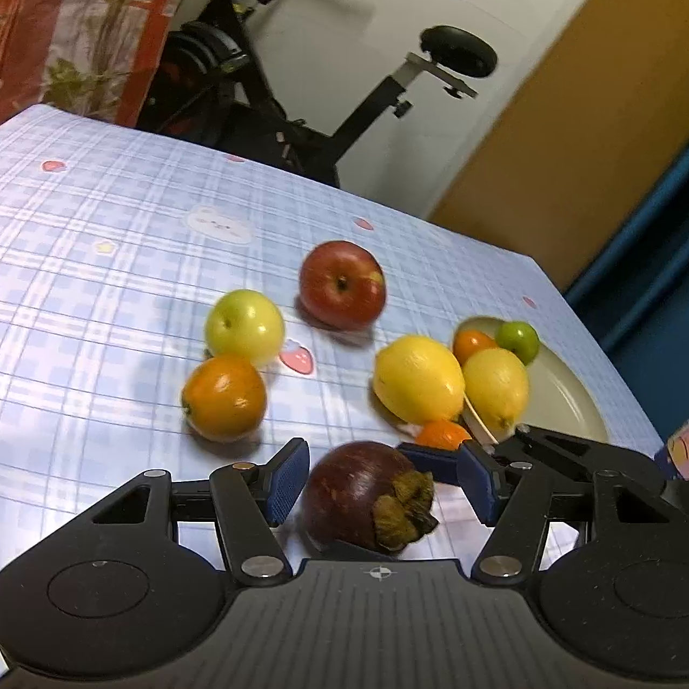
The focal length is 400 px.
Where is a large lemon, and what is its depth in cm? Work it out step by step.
Location: (419, 378)
Edges: (372, 380), (464, 380)
Size in pixels = 464 - 372 = 92 px
True size ≈ 5.6 cm
Distance = focal length × true size / size in pixels = 400 × 5.6 / 92 = 24.3 cm
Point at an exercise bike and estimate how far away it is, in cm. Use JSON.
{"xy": [358, 121], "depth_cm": 86.9}
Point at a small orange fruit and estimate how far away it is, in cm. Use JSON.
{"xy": [473, 343], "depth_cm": 29.1}
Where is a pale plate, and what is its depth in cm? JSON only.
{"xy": [568, 403], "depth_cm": 34.4}
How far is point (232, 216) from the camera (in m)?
0.297
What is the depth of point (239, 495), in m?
0.084
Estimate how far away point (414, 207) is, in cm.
127.7
